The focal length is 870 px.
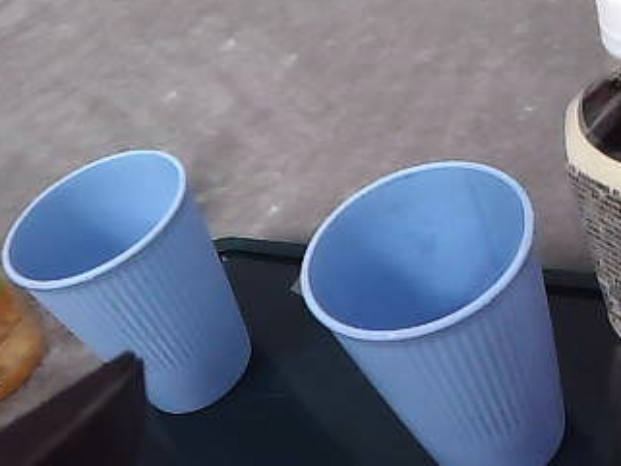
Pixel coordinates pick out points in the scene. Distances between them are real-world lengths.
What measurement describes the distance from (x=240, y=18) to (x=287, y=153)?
215 mm

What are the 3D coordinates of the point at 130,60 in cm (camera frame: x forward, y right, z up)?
(73.9, -15.1, 14.5)

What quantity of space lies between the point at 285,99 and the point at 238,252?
0.149 metres

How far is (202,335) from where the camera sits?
397 mm

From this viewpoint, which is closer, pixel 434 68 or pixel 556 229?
pixel 556 229

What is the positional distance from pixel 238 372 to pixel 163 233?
9.7cm

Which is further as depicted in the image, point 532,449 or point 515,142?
point 515,142

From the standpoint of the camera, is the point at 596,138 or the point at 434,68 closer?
the point at 596,138

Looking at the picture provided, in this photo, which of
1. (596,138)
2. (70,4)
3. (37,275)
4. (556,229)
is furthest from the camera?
(70,4)

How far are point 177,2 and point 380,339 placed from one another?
59.3cm

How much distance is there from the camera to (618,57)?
0.630ft

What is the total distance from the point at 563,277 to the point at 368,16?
1.048 feet

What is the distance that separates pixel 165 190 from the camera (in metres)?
0.400

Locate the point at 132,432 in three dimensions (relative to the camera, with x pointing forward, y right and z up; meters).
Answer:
(0.120, -0.023, -0.026)

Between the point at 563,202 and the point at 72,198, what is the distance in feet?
0.780

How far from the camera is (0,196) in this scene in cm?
64.9

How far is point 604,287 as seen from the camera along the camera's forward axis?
235 mm

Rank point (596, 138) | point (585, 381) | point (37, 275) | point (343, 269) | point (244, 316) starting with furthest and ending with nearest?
point (244, 316) → point (37, 275) → point (585, 381) → point (343, 269) → point (596, 138)

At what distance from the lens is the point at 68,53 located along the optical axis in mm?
800

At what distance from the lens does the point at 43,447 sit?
9.7 centimetres

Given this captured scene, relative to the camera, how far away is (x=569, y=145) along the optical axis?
0.211 m

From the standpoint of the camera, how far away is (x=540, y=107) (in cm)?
49.3

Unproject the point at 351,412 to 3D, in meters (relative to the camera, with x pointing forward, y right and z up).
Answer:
(0.387, 0.018, -0.078)
